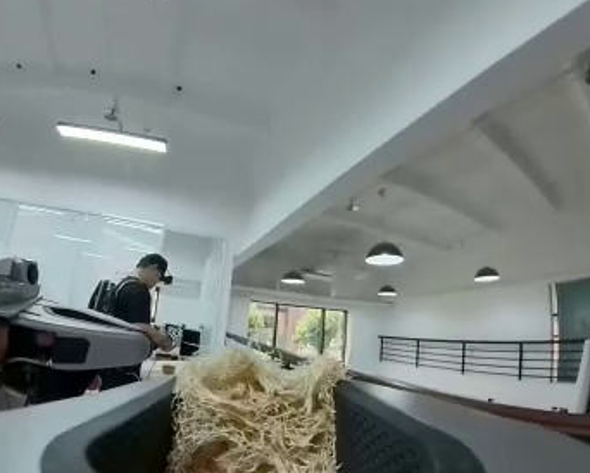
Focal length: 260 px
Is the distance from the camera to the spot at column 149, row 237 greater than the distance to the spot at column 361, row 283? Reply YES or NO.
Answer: NO
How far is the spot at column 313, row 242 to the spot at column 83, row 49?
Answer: 5.09 m
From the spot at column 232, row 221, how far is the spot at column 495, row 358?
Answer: 5.93 m
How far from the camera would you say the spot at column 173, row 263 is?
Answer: 3.69 m
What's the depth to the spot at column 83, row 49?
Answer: 1.96 m
